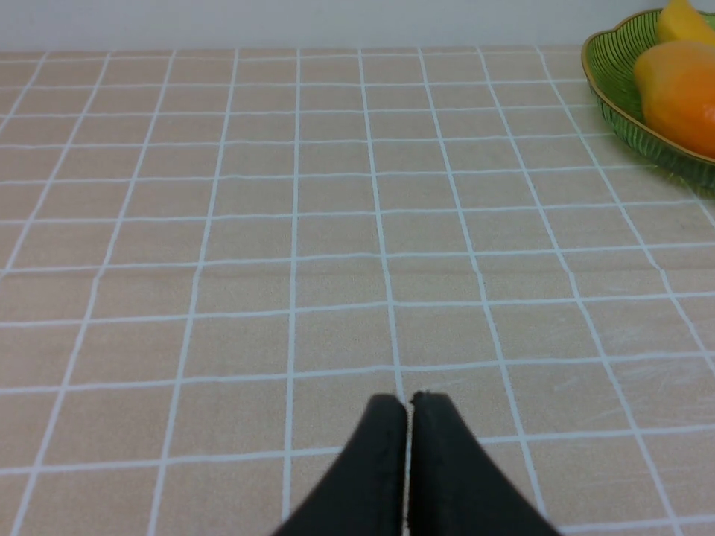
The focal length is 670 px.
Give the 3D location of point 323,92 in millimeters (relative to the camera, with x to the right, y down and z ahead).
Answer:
(-24, -126, 487)

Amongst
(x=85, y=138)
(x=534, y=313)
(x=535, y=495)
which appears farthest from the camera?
(x=85, y=138)

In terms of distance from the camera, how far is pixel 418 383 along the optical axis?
0.948ft

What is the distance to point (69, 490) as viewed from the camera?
10.03 inches

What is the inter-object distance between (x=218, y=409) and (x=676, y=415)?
19.0cm

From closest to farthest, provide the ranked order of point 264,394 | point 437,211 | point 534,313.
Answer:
point 264,394, point 534,313, point 437,211

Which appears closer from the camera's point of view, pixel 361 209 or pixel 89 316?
pixel 89 316

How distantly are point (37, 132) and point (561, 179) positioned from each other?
0.331m

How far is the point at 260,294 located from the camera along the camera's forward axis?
332 mm

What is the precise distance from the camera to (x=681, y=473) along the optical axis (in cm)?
25.4

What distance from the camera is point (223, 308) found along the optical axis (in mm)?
325

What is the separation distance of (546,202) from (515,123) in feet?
0.299

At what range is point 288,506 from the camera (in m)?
0.247

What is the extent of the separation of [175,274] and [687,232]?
0.904ft

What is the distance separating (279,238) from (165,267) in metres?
0.060

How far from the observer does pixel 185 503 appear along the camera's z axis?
24.9cm

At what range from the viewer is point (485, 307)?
1.059 ft

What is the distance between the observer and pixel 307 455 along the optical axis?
263 mm

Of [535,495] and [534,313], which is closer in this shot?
[535,495]

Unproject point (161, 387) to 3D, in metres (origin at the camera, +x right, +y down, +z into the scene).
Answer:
(-0.083, 0.051, 0.290)

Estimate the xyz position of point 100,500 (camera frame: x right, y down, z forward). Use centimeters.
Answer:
(-9.3, 8.5, 25.1)

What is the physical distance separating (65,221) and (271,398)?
173 mm
